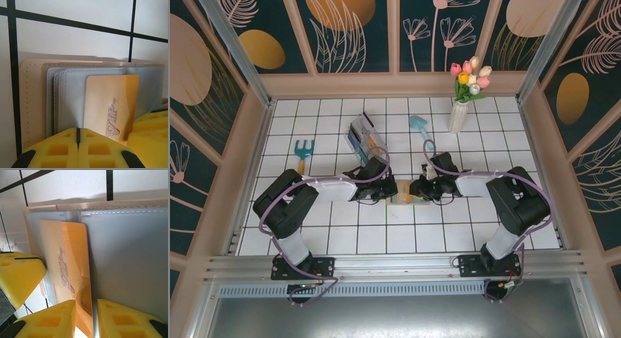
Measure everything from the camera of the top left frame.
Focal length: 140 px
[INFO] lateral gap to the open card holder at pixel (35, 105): Left 1 inch
